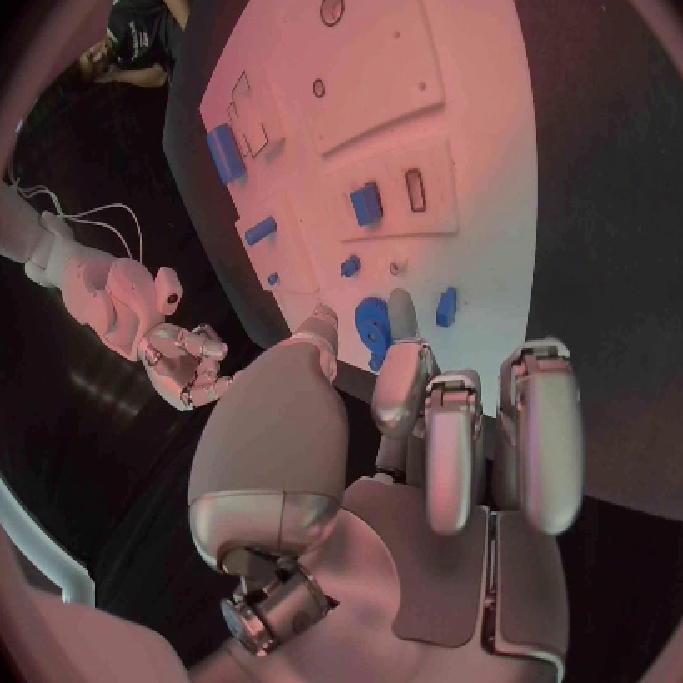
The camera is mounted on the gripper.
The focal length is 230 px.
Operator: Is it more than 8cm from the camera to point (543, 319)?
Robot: Yes.
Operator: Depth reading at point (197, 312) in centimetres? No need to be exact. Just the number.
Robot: 98
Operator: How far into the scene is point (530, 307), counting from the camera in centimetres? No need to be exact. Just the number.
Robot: 13
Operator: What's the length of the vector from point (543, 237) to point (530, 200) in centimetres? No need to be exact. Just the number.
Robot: 2
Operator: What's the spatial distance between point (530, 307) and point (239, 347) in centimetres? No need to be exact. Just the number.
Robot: 122
